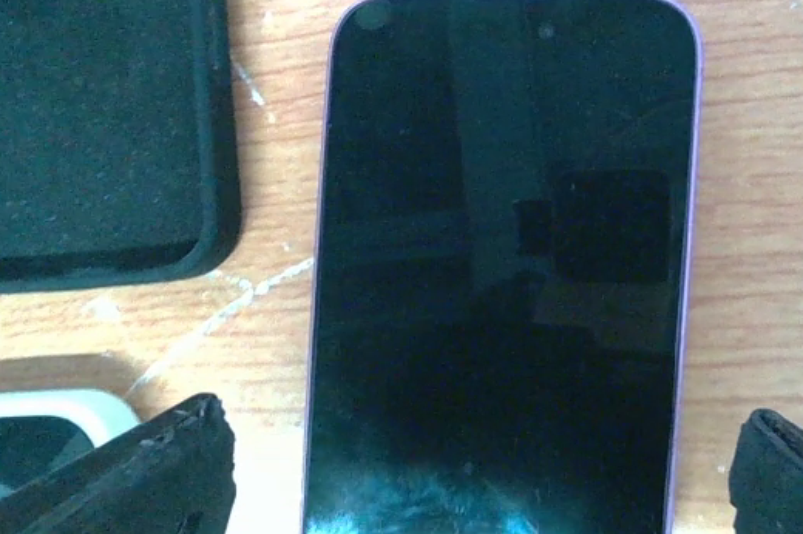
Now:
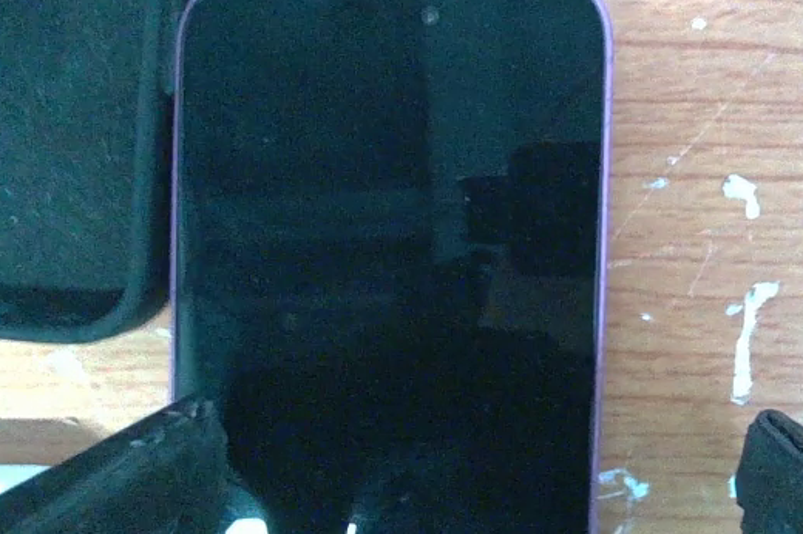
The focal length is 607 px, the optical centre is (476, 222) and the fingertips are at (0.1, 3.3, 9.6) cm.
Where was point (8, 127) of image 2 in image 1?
[95, 124]
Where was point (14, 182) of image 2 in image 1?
[105, 167]
